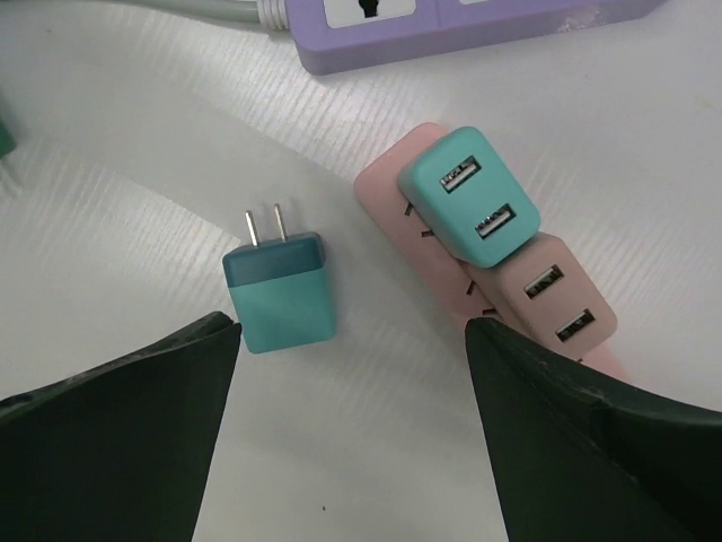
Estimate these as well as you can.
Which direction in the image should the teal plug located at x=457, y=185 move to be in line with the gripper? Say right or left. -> left
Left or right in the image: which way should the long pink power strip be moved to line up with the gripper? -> left
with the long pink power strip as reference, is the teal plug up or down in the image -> up
